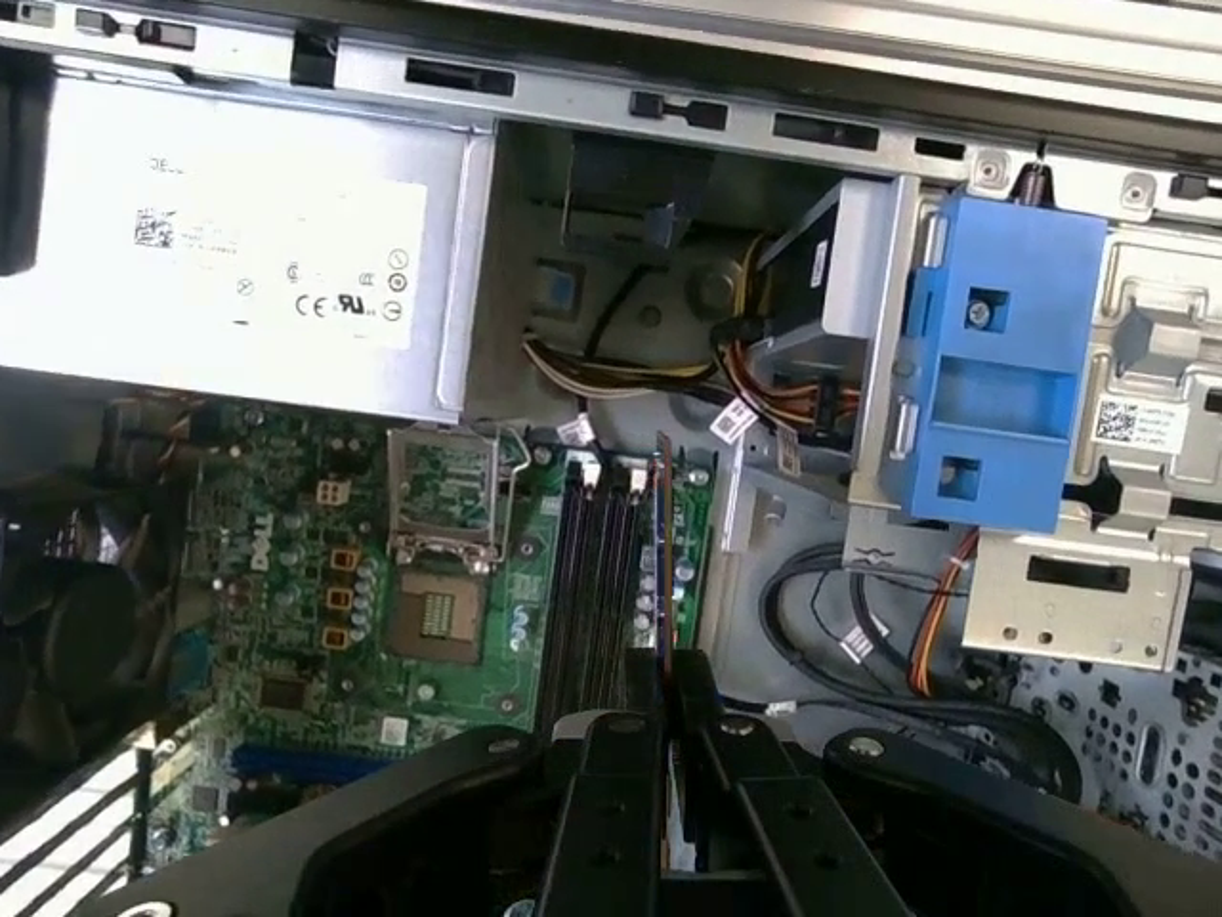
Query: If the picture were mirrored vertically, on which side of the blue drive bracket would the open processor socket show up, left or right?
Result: left
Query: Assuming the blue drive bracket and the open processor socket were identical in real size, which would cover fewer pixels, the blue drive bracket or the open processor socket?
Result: the open processor socket
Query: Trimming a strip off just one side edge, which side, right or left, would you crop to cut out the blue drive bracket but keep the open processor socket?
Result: right
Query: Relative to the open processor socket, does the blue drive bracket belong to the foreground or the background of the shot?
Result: the foreground
